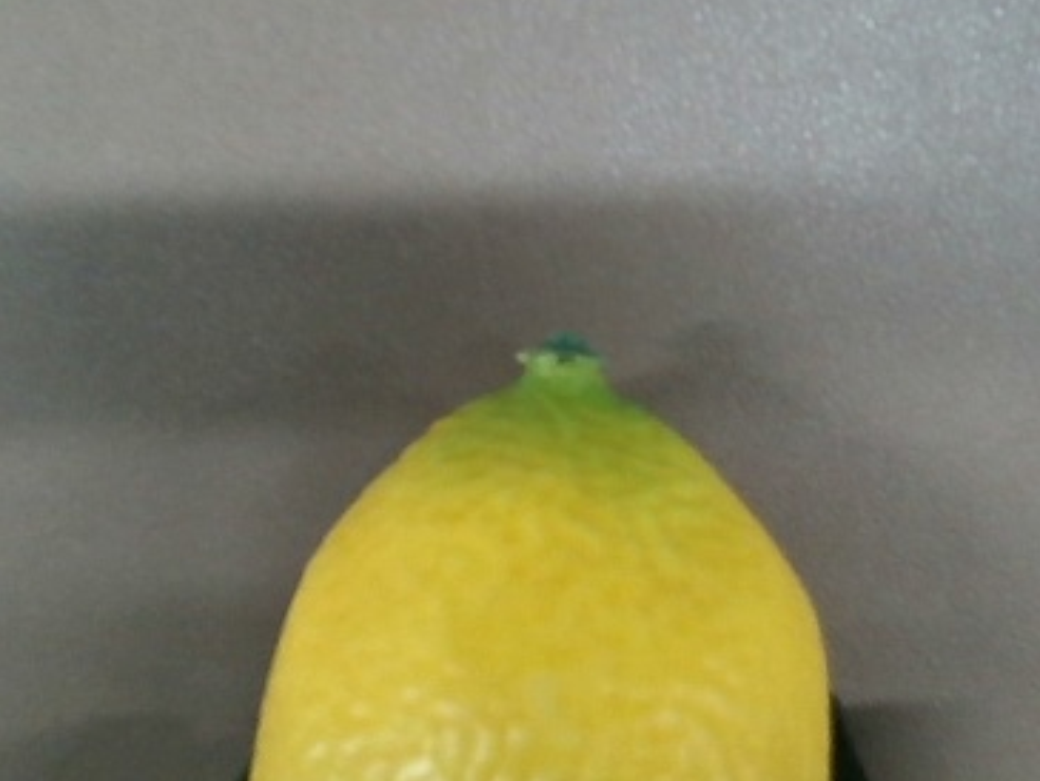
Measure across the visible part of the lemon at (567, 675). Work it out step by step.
True size ≈ 5.4 cm
Edge pixels: (272, 675), (824, 675)
Apparent size = 824 - 272 = 552 px
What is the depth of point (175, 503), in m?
0.144
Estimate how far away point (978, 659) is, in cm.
14.9
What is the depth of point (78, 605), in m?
0.146
